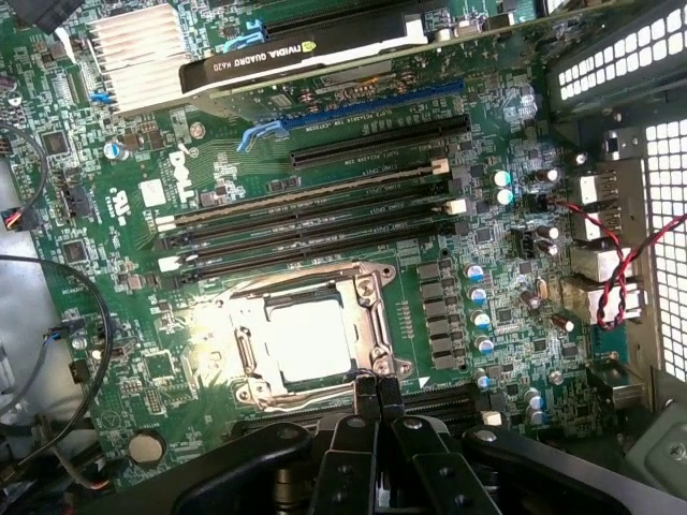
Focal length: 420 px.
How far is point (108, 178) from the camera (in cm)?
22.5
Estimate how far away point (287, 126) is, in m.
0.207
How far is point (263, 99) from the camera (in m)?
0.161
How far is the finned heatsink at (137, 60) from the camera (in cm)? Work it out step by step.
Actual span ≈ 4.3 cm
Edge pixels: (102, 69), (186, 48)
Span in pixels = √((186 − 102)² + (69 − 48)²) = 87 px
Distance from the camera = focal length × actual span / span in pixels = 420 × 4.3 / 87 = 20.8 cm
